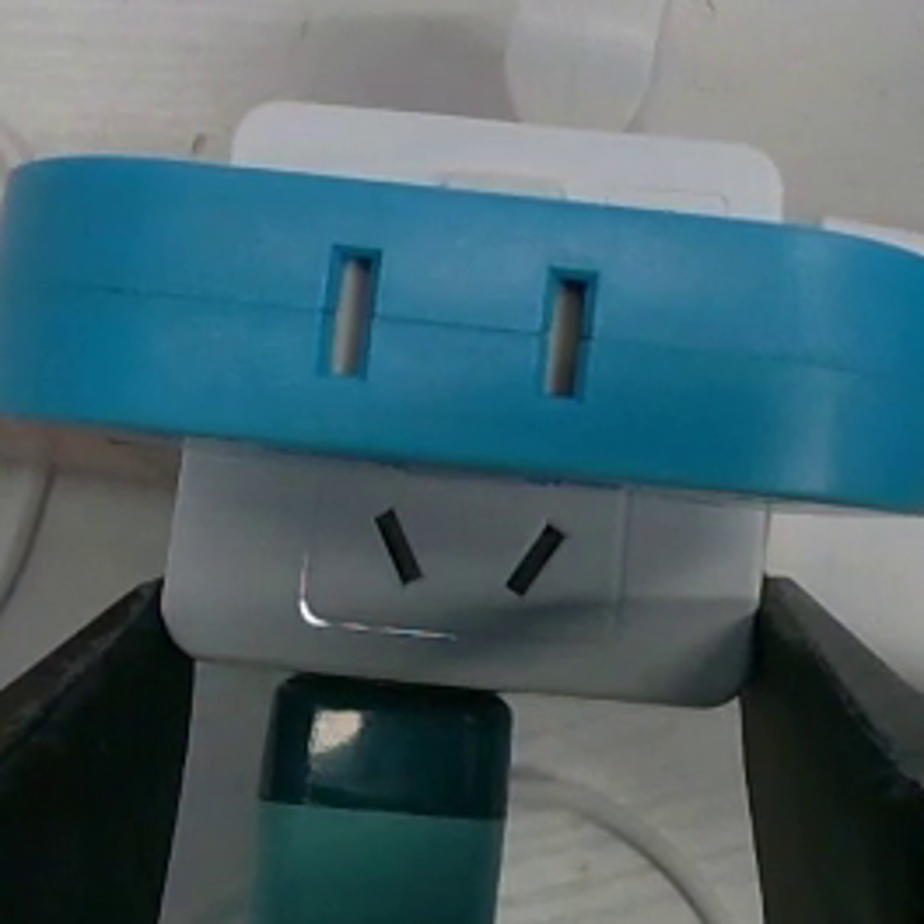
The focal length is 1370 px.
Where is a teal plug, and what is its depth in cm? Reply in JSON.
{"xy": [379, 778], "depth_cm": 13.7}
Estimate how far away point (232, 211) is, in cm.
9.6
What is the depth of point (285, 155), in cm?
13.6
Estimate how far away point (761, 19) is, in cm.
26.0
